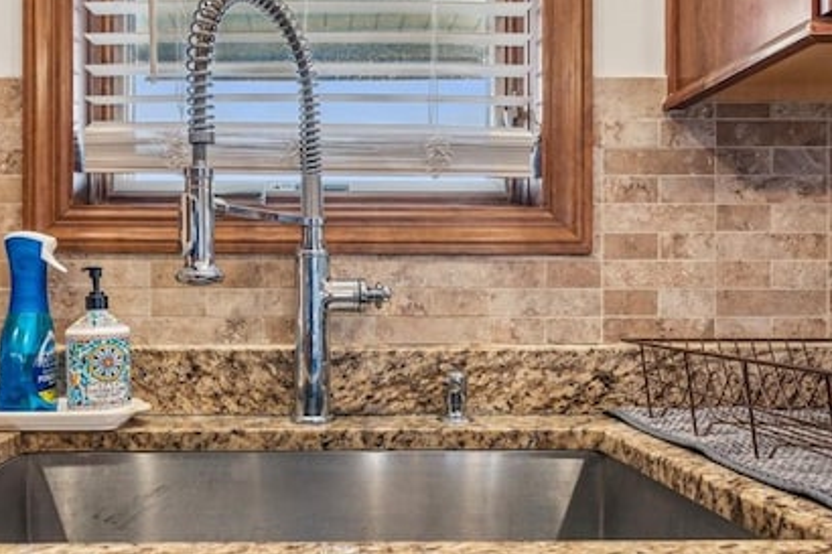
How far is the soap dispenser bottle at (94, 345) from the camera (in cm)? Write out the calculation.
Edge pixels: (98, 265), (98, 408)
Physical size ≈ 18.4 cm
Apparent size = 408 - 265 = 143 px
Focal length ≈ 810 px
Distance = focal length * physical size / apparent size = 810 * 18.4 / 143 = 104.2 cm
